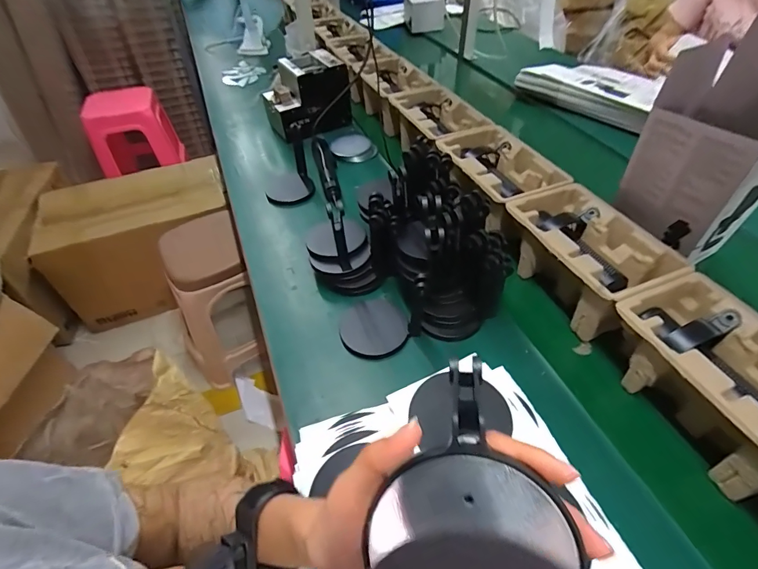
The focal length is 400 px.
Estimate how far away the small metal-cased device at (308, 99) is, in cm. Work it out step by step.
Endpoints: (263, 101), (349, 81)
Real span ~ 21.7 cm
Span in pixels = sqrt((349 - 263)**2 + (101 - 81)**2) = 88 px
Depth = focal length * real span / span in pixels = 400 * 21.7 / 88 = 98.6 cm
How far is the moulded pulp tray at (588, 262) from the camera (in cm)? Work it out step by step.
Endpoints: (506, 204), (620, 326)
Real span ~ 25.5 cm
Span in pixels = sqrt((620 - 506)**2 + (326 - 204)**2) = 167 px
Depth = focal length * real span / span in pixels = 400 * 25.5 / 167 = 61.1 cm
